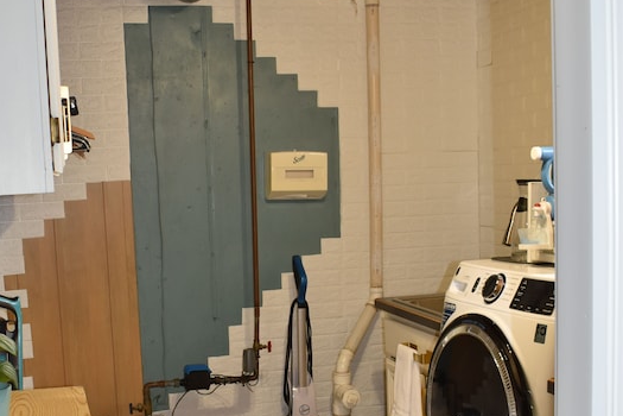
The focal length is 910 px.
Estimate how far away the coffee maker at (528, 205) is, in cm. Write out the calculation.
Edge pixels: (532, 147), (530, 262)
Real span ≈ 35.6 cm
Span in the image = √((532 - 530)² + (262 - 147)²) = 115 px
Depth = focal length · real span / span in the image = 910 · 35.6 / 115 = 281.7 cm
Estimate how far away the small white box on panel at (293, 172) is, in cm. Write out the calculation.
Edge pixels: (266, 176), (328, 176)
Real span ≈ 29.4 cm
Span in the image = 328 - 266 = 62 px
Depth = focal length · real span / span in the image = 910 · 29.4 / 62 = 431.5 cm
